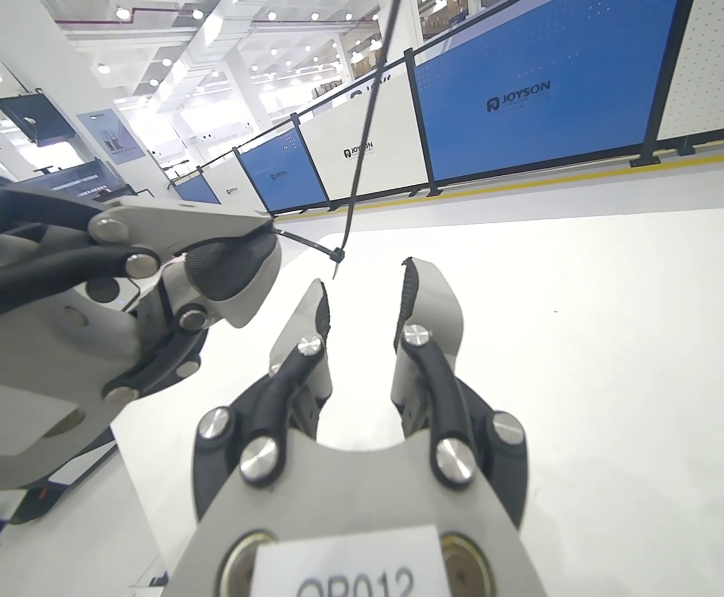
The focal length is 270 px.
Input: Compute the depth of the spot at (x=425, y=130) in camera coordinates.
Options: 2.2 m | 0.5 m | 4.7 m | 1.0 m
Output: 2.2 m
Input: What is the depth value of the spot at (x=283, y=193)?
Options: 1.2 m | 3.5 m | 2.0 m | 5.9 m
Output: 3.5 m
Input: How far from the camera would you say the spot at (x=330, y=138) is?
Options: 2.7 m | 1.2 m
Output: 2.7 m
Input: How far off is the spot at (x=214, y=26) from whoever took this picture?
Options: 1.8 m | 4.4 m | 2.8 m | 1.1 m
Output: 4.4 m
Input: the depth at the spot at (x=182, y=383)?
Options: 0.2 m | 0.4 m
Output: 0.4 m
